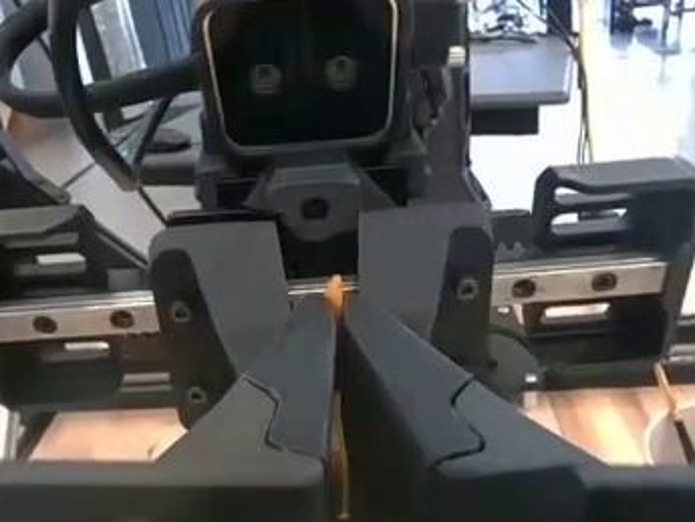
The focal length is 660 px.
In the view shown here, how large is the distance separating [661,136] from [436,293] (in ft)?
13.225

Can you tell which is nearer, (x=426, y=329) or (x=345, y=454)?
(x=345, y=454)

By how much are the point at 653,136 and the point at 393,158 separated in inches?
157.47

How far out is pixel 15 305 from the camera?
0.159 metres

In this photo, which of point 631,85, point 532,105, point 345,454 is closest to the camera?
point 345,454

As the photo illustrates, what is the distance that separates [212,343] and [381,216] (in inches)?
1.89

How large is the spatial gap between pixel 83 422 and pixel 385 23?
52.2 cm

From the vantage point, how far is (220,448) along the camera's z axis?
2.37 inches

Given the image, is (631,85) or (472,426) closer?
(472,426)

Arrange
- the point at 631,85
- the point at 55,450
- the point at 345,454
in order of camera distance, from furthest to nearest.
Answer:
the point at 631,85
the point at 55,450
the point at 345,454

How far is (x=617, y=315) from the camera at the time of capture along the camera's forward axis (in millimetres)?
188

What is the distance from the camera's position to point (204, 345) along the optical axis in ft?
0.488

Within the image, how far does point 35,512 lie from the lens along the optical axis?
33 mm

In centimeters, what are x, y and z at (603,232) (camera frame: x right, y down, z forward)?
(6.5, -0.7, 17.3)

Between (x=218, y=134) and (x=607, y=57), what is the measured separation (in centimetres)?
563.6

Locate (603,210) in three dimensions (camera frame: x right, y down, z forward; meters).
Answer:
(0.064, -0.013, 0.171)

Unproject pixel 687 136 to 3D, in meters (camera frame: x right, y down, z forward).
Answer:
(1.832, -0.681, 3.688)

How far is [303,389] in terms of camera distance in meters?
0.073

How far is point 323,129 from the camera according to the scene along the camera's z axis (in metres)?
0.161

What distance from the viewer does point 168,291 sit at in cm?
14.4

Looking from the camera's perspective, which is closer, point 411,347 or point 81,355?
point 411,347

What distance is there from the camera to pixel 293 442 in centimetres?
6.2

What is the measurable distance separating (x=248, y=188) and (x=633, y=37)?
5.860 metres
